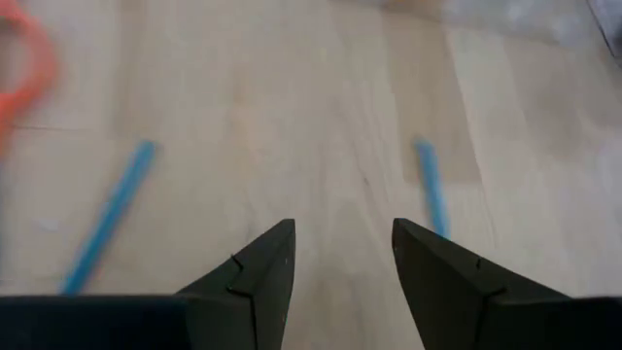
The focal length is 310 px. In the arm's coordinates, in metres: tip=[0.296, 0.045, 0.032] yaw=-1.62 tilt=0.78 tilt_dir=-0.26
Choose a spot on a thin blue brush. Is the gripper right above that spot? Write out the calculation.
Thin blue brush: at (137, 169)
Where the gripper would land: (318, 249)
Gap right in the image ~ -0.083 m
Gap up in the image ~ 0.030 m
Image right, in the arm's axes = (cos(yaw), sin(yaw)) = (cos(-1.62), sin(-1.62)) = (-0.049, -0.999)
Image up, in the arm's axes = (-sin(yaw), cos(yaw)) = (0.999, -0.049)
Move = gap right * image right + gap up * image up = -0.083 * (-0.049, -0.999) + 0.030 * (0.999, -0.049) = (0.034, 0.081) m
Goal = tip + move = (0.296, 0.045) + (0.034, 0.081) = (0.330, 0.126) m
Length of the move = sqrt(0.034**2 + 0.081**2) = 0.088 m
Lined up (within 0.02 m)? 0.088 >= 0.02, so no
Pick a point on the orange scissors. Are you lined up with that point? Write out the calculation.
Orange scissors: at (16, 98)
Where the gripper would land: (318, 249)
Gap right in the image ~ -0.136 m
Gap up in the image ~ 0.056 m
Image right, in the arm's axes = (cos(yaw), sin(yaw)) = (cos(-1.62), sin(-1.62)) = (-0.049, -0.999)
Image up, in the arm's axes = (-sin(yaw), cos(yaw)) = (0.999, -0.049)
Move = gap right * image right + gap up * image up = -0.136 * (-0.049, -0.999) + 0.056 * (0.999, -0.049) = (0.063, 0.133) m
Goal = tip + move = (0.296, 0.045) + (0.063, 0.133) = (0.359, 0.178) m
Length of the move = sqrt(0.063**2 + 0.133**2) = 0.147 m
Lined up (within 0.02 m)? 0.147 >= 0.02, so no
